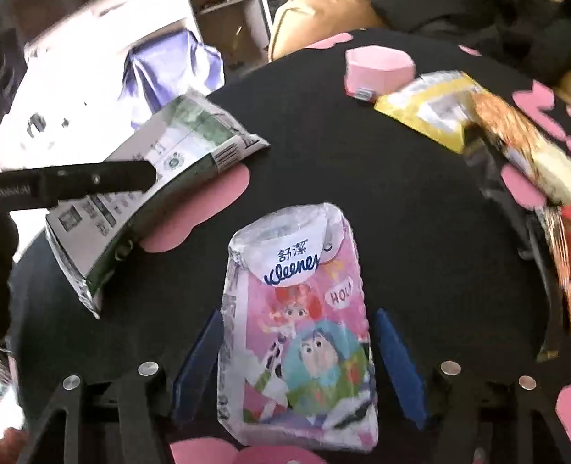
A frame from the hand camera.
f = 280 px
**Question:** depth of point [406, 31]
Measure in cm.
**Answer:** Roughly 37.4cm.

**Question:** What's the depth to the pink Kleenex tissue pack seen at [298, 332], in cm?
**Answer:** The pink Kleenex tissue pack seen at [298, 332] sits about 11.5cm away.

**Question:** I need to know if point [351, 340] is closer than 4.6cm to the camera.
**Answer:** no

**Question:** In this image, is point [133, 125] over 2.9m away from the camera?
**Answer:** no

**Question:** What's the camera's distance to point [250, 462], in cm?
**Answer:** 8.0cm from the camera.

